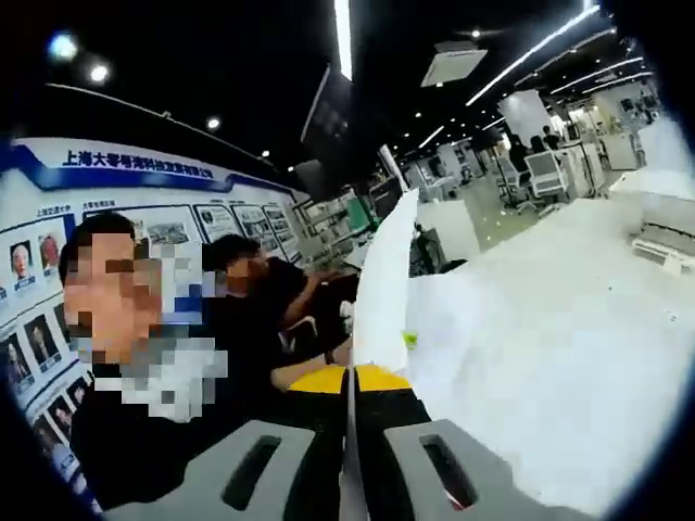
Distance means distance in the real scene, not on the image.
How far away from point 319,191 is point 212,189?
1.521 metres

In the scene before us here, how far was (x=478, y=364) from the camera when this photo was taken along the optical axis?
1.084 feet

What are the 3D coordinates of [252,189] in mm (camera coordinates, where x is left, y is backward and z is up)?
(1582, -3417, 1228)

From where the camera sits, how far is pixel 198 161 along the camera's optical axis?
2.106m

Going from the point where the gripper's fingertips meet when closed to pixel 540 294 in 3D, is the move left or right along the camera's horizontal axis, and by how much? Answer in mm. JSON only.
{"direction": "right", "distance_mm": 416}

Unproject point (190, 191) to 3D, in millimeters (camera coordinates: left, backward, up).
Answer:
(1587, -1828, 727)

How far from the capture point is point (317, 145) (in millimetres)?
1053

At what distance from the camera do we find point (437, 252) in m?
2.043

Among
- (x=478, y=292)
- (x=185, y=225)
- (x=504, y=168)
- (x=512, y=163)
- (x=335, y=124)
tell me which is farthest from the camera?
(x=504, y=168)

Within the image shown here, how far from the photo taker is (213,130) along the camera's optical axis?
221.5 cm

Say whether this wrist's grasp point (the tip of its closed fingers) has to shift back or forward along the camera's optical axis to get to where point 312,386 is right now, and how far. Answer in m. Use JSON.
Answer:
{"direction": "back", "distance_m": 0.043}

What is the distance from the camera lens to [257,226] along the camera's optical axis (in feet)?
10.278

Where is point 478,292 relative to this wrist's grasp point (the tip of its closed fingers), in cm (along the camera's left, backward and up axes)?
(-33.1, -40.5, -2.1)

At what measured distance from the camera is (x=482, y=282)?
0.563 metres

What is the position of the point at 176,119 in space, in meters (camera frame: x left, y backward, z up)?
(1.837, -1.556, 1.540)

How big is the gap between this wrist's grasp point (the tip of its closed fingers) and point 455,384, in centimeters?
29.6

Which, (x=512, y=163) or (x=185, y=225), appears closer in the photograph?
(x=185, y=225)

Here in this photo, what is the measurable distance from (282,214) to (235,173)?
1.525m

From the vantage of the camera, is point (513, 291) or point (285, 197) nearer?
point (513, 291)

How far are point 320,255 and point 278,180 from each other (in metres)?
1.991

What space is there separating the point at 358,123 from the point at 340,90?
144 millimetres

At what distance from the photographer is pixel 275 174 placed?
14.946 ft

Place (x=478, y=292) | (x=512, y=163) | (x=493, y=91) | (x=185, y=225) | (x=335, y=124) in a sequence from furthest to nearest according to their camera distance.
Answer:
(x=493, y=91) > (x=512, y=163) > (x=185, y=225) > (x=335, y=124) > (x=478, y=292)

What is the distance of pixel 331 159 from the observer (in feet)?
3.483

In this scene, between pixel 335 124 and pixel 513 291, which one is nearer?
pixel 513 291

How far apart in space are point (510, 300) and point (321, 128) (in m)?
0.973

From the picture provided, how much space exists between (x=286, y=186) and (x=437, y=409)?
18.765ft
